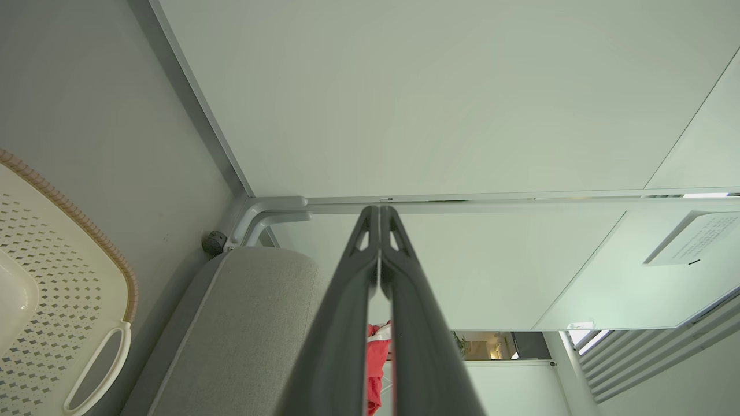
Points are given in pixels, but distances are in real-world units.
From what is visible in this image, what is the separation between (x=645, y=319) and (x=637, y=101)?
1.292 m

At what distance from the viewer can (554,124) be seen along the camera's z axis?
64.6cm

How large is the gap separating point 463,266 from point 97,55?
1.140 m

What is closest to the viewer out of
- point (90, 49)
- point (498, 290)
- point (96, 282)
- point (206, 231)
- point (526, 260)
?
point (96, 282)

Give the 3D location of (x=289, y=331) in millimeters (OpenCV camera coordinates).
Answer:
(-154, 254, 536)

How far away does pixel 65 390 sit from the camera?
30.0cm

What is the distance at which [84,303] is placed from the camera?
0.366 meters

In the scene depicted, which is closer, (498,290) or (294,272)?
(294,272)

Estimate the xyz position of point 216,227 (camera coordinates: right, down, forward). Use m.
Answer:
(-0.434, 0.082, 0.792)

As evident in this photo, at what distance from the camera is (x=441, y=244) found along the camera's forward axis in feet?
3.220

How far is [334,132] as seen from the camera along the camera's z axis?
2.264 feet

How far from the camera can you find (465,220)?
0.890m

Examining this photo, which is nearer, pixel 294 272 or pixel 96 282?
pixel 96 282

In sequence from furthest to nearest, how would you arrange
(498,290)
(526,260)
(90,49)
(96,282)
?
(498,290), (526,260), (90,49), (96,282)

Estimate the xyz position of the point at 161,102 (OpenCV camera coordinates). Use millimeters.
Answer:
(-458, -212, 606)

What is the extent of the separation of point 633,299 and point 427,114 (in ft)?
4.213

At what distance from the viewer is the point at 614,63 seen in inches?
21.34

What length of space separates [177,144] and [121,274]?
1.262ft

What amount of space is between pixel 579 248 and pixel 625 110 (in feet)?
1.706

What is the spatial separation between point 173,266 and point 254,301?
230 mm

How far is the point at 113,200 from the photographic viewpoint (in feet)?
1.620

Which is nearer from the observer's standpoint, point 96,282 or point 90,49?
point 96,282

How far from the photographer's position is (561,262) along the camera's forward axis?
1.006m
